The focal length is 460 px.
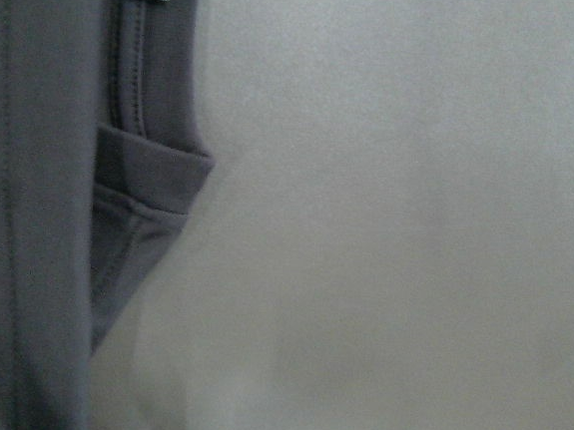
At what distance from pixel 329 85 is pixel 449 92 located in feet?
0.14

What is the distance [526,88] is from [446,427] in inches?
5.09

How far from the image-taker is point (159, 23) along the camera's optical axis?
136 mm

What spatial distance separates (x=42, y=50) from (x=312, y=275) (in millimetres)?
104

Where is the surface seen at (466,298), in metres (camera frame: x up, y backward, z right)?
(-0.031, -0.169, 0.066)

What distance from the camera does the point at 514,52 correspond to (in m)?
0.16

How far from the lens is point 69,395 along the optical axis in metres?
0.14

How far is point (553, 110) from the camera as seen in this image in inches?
6.65

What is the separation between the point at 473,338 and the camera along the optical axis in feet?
0.56

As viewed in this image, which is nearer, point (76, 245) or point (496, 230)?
point (76, 245)

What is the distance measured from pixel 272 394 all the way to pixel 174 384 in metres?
0.03

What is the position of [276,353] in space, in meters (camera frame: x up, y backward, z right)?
(-0.047, -0.156, -0.004)

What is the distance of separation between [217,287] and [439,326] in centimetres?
8.2

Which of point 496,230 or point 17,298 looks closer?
point 17,298

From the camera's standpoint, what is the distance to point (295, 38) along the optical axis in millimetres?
148

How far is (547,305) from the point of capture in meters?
0.18

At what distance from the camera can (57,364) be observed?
0.13 meters

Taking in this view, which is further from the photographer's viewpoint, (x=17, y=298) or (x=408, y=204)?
(x=408, y=204)

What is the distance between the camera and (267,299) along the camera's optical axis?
0.504ft

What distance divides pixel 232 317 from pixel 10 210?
0.07m

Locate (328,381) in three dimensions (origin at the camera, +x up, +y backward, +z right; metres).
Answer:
(-0.058, -0.161, 0.015)
